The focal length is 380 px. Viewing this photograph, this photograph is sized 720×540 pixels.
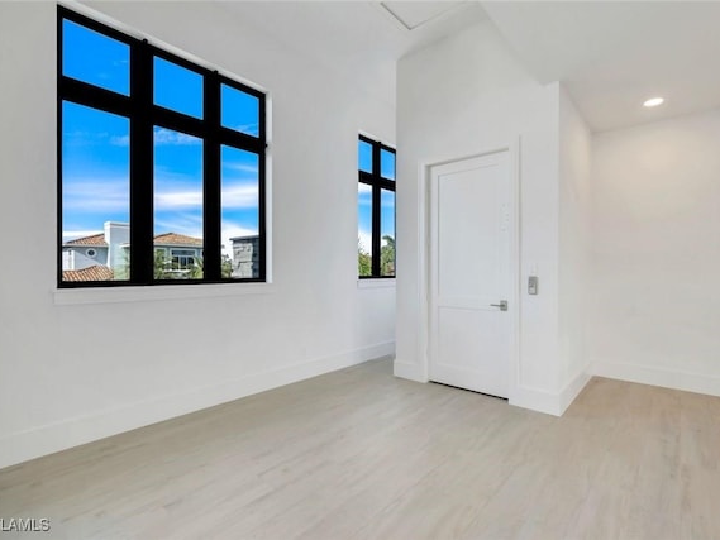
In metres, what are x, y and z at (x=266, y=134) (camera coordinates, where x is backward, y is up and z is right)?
(-3.93, 1.40, -0.97)

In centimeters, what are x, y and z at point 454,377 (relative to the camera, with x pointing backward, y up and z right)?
(-384, -110, 98)

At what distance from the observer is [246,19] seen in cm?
364

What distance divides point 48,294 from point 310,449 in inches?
80.9

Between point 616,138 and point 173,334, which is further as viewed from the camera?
point 616,138

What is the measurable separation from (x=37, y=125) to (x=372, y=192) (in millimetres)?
3669

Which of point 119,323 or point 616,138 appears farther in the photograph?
point 616,138

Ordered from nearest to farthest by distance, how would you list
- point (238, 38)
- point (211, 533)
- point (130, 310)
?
point (211, 533)
point (130, 310)
point (238, 38)

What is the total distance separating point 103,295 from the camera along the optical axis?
2.80 m

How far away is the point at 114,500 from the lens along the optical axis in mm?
2057

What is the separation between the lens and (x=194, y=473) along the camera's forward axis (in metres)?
2.31

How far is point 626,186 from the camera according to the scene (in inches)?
161

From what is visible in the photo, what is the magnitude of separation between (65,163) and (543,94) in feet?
12.3

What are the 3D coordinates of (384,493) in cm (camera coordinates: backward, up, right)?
(-208, -124, 13)

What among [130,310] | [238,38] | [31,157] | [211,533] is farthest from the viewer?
[238,38]

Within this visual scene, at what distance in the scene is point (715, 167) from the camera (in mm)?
3600

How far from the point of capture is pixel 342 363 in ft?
15.2

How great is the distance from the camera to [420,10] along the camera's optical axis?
3.41 m

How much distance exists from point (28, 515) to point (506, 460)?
8.75 ft

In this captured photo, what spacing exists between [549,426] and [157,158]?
3830 mm

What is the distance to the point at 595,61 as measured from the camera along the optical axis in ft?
9.21

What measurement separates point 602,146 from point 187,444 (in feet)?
16.4
